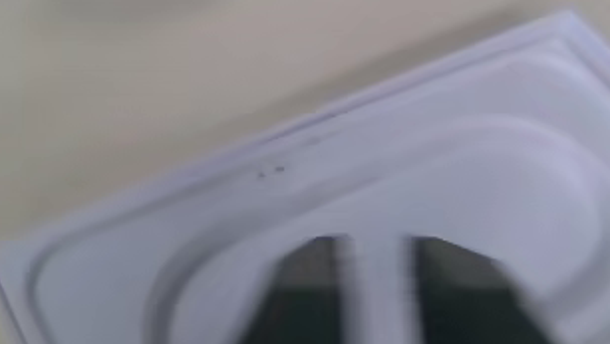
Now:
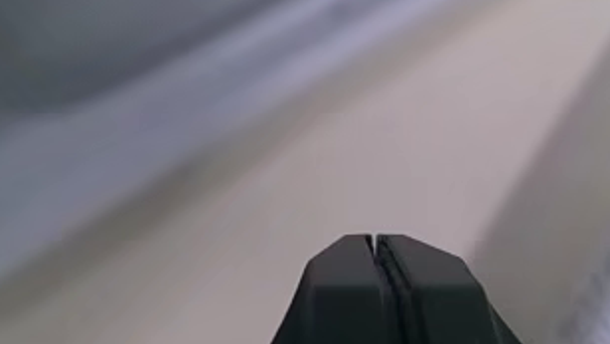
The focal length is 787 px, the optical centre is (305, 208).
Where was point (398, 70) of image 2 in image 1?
out of view
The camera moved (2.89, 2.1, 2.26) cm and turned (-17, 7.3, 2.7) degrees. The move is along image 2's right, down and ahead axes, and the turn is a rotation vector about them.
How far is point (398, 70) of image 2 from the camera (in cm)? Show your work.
Match in image 1: out of view, so can't triangulate
Depth by eye ≈ 17.2 cm
